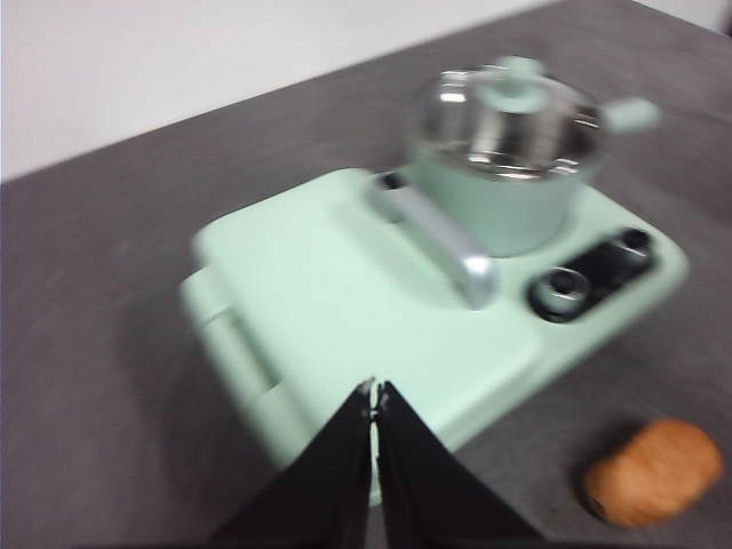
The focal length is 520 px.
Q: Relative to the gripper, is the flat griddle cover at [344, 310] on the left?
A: Yep
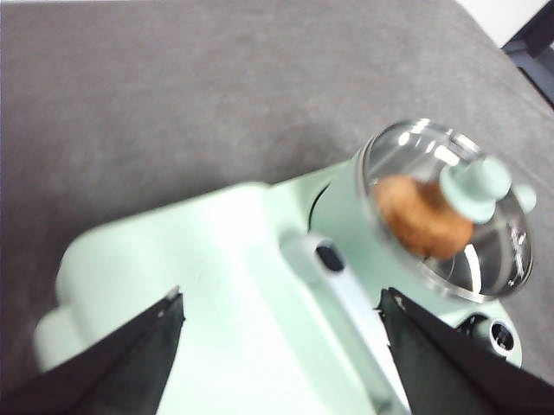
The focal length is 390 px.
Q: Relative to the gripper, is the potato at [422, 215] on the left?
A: Nope
